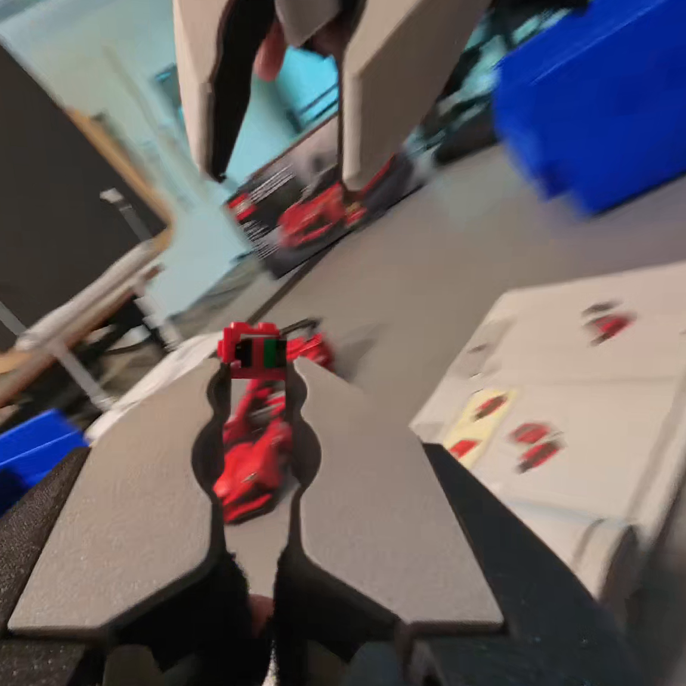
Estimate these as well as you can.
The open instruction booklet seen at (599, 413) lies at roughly 0.234m from the camera.
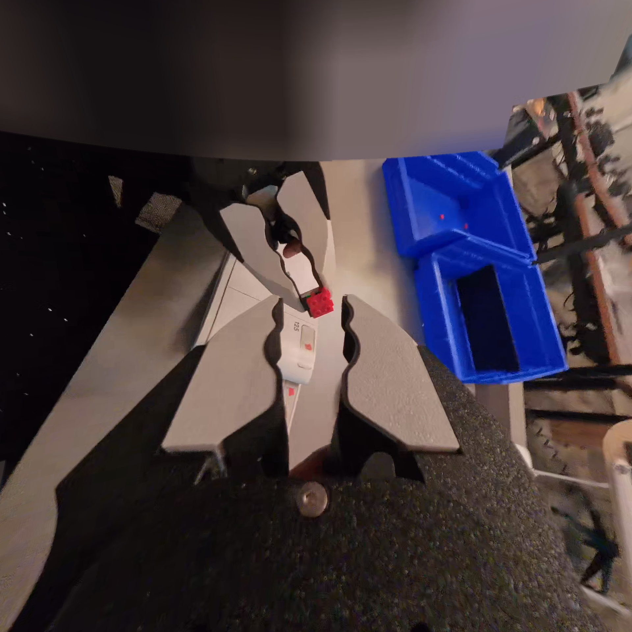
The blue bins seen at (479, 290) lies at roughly 0.496m from the camera.
